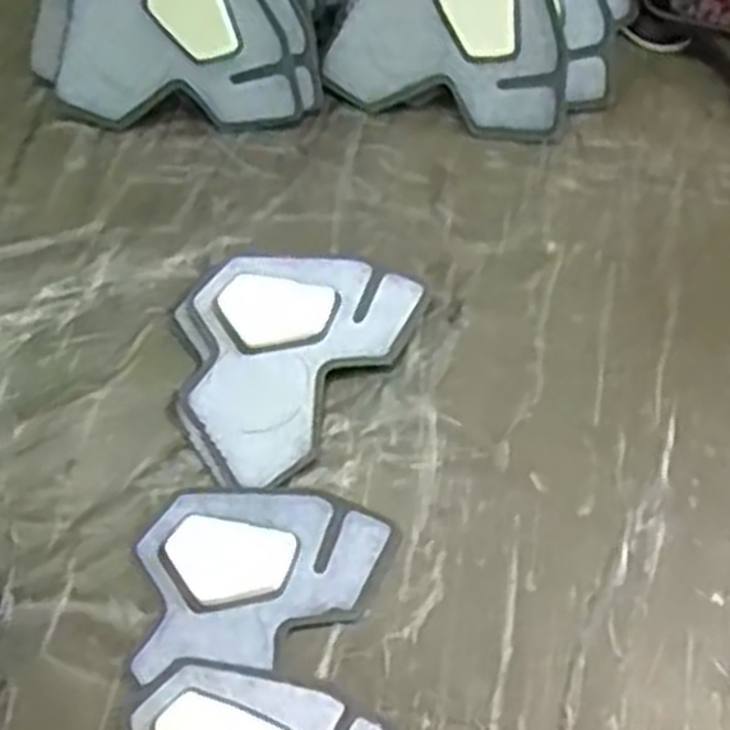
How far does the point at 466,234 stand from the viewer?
0.484m

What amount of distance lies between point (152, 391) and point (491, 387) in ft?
0.519

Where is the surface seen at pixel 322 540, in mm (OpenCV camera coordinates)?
(-18, 76, 409)

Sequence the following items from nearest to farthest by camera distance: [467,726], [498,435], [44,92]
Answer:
[467,726], [498,435], [44,92]

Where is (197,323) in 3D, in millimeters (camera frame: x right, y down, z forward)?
(-79, -18, 468)

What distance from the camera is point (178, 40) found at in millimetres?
522

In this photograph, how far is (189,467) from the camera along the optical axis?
43.9 centimetres

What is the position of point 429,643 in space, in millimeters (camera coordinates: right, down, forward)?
(27, 114, 384)

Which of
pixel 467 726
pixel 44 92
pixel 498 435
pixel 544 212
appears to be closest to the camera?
pixel 467 726

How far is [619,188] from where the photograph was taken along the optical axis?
488 millimetres

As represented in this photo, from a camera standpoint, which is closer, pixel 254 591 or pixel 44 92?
pixel 254 591

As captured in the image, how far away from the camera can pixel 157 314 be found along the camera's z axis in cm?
48.1

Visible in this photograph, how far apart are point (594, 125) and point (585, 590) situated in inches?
9.63

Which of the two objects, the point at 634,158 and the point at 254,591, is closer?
the point at 254,591

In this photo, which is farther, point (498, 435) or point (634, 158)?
point (634, 158)

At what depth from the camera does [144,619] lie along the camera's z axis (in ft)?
1.313

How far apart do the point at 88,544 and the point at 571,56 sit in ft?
1.084

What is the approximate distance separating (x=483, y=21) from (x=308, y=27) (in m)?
0.096

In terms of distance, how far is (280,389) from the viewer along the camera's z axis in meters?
0.447

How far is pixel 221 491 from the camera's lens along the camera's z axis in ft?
1.394

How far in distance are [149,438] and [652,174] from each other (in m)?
0.276

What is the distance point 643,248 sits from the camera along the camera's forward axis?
0.468 metres

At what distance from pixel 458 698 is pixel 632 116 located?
30.4 cm
